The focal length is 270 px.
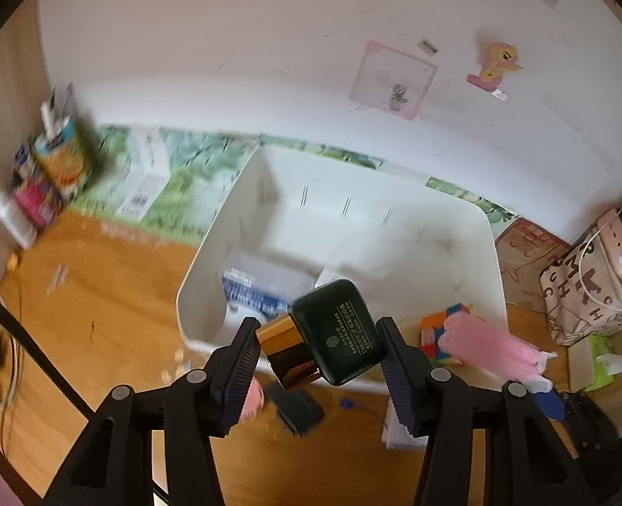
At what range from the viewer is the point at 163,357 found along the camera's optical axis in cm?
24.4

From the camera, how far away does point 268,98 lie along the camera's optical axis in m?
0.263

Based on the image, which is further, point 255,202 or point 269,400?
point 255,202

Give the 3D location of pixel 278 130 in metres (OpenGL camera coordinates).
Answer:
(-0.039, 0.145, -0.296)

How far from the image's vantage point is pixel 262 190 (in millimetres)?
357

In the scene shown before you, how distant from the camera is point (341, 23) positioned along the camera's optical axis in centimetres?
18.2

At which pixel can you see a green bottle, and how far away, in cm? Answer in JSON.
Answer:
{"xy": [338, 334], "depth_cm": 9.4}

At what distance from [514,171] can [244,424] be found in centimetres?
42.3

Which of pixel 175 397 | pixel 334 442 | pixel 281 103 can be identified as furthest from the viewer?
pixel 281 103

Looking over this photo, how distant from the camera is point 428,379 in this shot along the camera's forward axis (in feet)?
0.235

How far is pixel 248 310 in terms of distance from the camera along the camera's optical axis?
0.885 ft

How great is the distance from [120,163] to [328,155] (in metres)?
0.370

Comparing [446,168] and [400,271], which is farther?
[400,271]

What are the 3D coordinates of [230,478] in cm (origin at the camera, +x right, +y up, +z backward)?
(-8.0, -22.0, -18.6)

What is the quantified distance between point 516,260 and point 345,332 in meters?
0.452

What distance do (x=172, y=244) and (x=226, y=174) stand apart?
0.125m

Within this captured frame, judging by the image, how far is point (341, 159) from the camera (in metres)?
0.315

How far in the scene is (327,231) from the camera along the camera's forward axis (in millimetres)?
364
